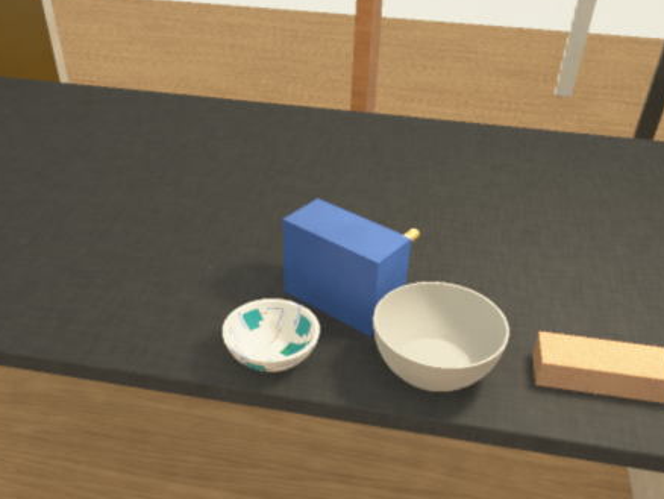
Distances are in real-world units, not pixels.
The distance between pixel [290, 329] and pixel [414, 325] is 7 inches.
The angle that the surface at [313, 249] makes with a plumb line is 0°.
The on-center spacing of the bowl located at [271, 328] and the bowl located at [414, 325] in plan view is 8 inches.
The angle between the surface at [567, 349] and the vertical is 90°.
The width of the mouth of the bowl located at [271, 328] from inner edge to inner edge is 4 inches.
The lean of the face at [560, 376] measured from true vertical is 0°.
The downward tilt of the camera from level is 34°.
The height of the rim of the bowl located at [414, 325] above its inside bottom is 3 inches.
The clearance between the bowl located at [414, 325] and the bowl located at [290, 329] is 3 inches.
